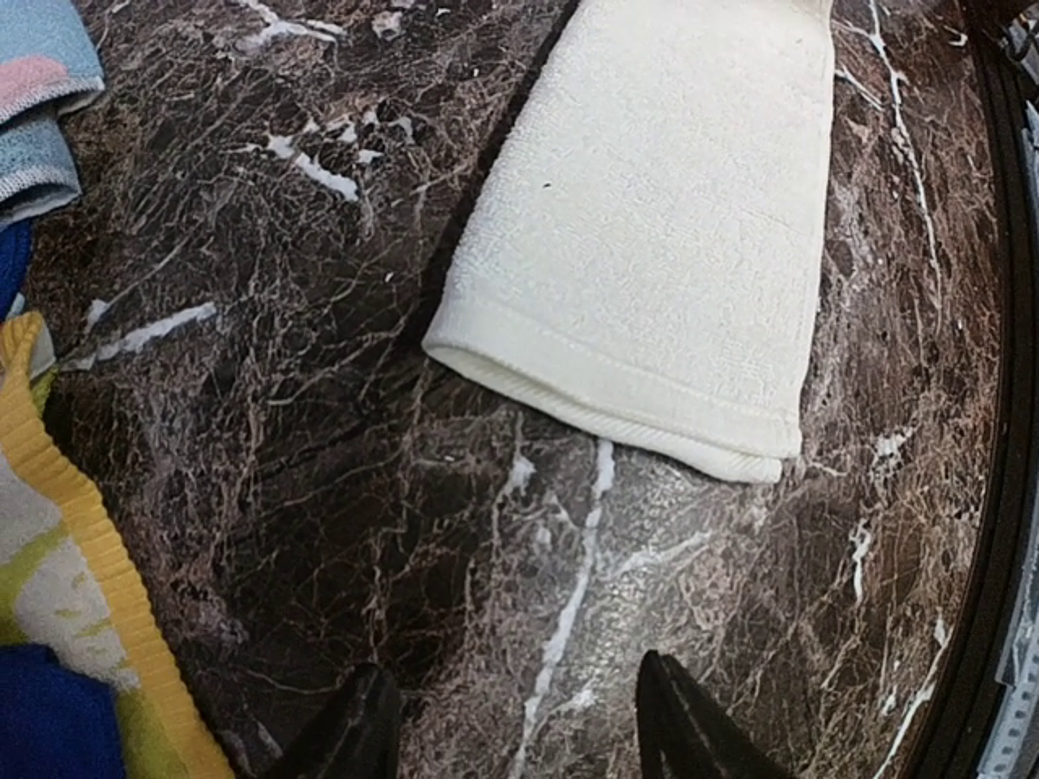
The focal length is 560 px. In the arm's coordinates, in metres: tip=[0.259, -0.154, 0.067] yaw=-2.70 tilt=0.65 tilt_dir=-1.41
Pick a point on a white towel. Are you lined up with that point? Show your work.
White towel: at (633, 291)
Going straight down, the gripper lands at: (477, 625)
Offset right in the image ≈ 0.048 m
Offset up in the image ≈ 0.098 m
Image right, in the arm's axes = (cos(yaw), sin(yaw)) = (cos(-2.70), sin(-2.70)) = (-0.904, -0.427)
Image up, in the arm's axes = (-sin(yaw), cos(yaw)) = (0.427, -0.904)
Move = offset right × image right + offset up × image up = 0.048 × (-0.904, -0.427) + 0.098 × (0.427, -0.904) = (-0.002, -0.109) m
Goal = tip + move = (0.259, -0.154) + (-0.002, -0.109) = (0.257, -0.263) m
Distance to move = √((-0.002)² + (-0.109)²) = 0.109 m
Lined up (within 0.02 m)? 0.109 ≥ 0.02, so no
